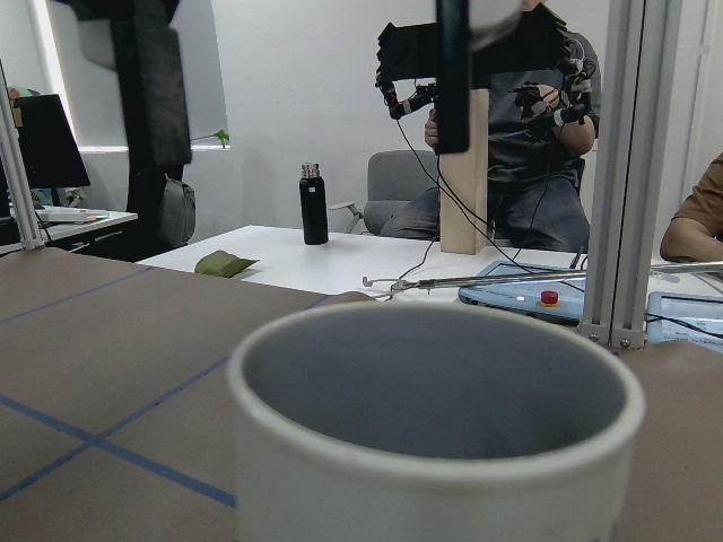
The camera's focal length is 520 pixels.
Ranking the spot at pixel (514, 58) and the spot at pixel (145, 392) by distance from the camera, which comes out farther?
spot at pixel (514, 58)
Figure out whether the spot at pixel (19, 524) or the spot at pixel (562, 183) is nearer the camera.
spot at pixel (19, 524)
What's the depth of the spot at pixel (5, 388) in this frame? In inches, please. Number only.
23.0
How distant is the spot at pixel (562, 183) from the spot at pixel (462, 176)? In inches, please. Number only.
17.4
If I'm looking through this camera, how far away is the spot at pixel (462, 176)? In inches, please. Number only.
50.0
